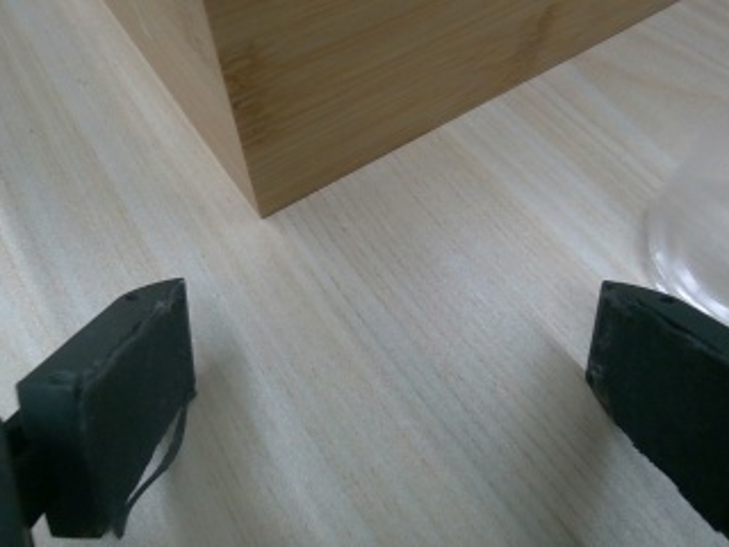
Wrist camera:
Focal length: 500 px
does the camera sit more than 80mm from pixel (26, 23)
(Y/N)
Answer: Y
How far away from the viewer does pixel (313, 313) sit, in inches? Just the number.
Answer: 4.3
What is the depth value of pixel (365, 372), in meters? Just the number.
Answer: 0.102
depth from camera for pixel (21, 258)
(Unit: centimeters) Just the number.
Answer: 11.3
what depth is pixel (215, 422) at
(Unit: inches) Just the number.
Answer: 3.8
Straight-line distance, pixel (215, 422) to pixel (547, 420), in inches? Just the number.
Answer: 2.6
